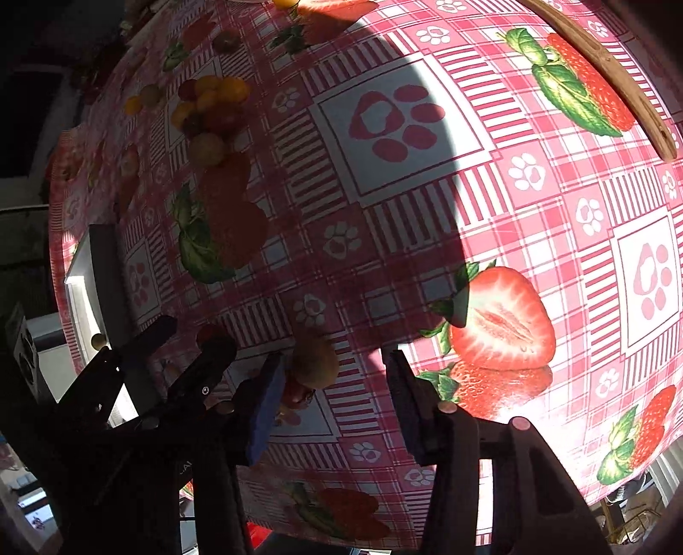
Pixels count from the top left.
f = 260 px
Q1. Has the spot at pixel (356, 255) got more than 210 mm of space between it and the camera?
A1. No.

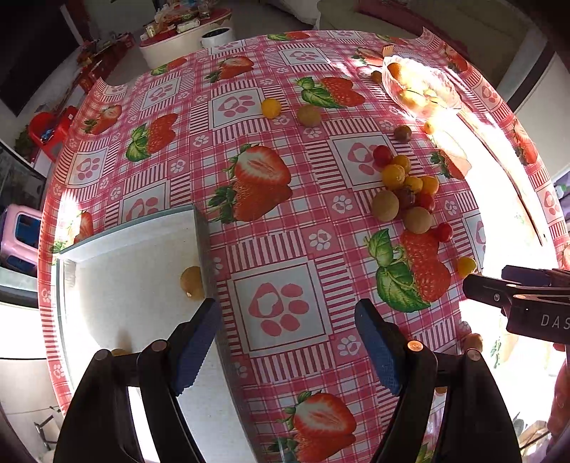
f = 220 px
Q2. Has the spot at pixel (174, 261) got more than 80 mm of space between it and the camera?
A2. Yes.

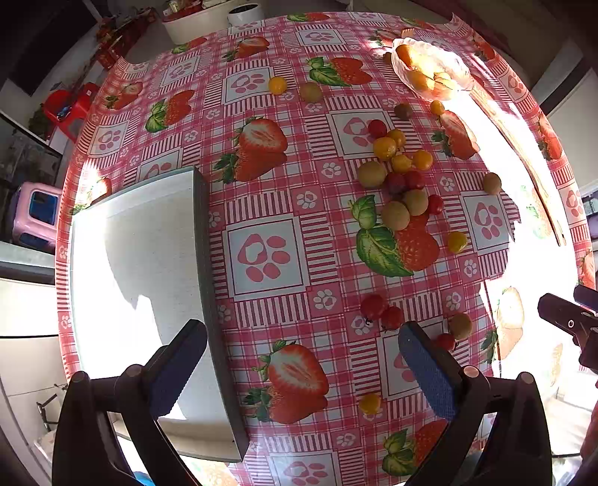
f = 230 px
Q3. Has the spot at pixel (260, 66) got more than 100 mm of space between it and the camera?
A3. Yes.

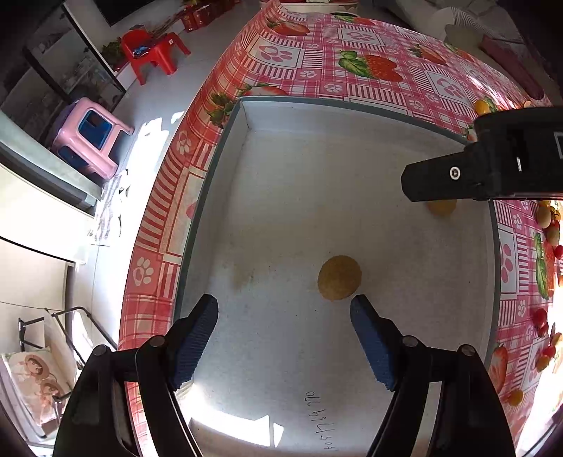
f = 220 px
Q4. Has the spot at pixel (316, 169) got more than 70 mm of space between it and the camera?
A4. Yes.

